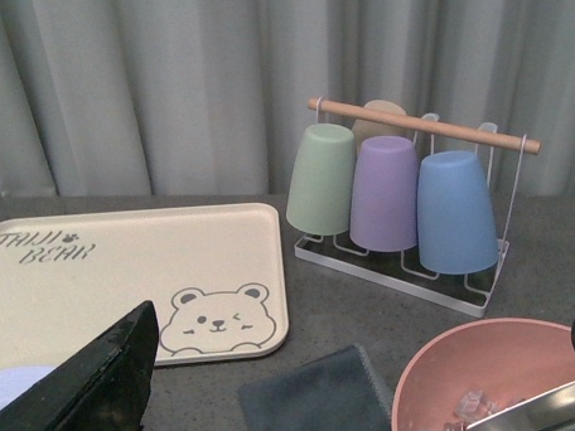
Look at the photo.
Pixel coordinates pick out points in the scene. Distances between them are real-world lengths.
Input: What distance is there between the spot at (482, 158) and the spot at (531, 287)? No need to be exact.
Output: 16 centimeters
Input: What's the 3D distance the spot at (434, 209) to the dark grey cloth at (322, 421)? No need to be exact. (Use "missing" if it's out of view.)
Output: 22 centimeters
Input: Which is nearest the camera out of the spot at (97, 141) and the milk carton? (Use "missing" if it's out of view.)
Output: missing
